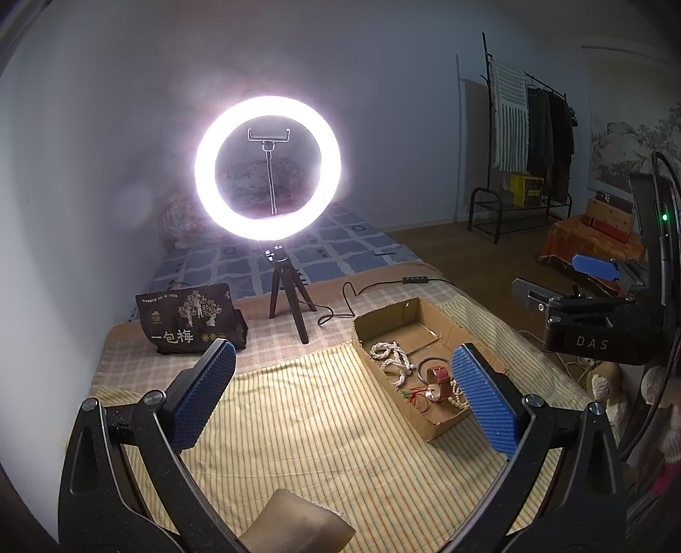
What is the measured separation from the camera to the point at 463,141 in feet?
6.307

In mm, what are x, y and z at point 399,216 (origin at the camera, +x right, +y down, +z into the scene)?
(476, -416, 2059)

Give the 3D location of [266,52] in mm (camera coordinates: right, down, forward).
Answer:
(-470, -1373, 1196)

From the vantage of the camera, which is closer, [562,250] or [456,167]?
[562,250]

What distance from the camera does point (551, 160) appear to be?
5.110ft

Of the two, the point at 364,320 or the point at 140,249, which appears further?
the point at 140,249

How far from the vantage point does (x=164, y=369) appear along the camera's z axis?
1.430 ft

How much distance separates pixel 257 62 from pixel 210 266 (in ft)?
4.339

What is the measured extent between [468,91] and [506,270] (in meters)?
1.609

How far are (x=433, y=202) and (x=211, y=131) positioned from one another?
205.2 centimetres

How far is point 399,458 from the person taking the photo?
0.289 meters

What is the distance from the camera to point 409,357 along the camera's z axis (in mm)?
459

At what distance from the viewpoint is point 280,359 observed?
0.484 metres

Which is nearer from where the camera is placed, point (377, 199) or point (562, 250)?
point (562, 250)

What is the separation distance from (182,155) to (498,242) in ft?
7.558

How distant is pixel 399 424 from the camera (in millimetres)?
341

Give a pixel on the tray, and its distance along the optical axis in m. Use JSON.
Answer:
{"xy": [385, 323], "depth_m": 0.523}

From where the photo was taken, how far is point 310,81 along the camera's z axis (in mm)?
1395
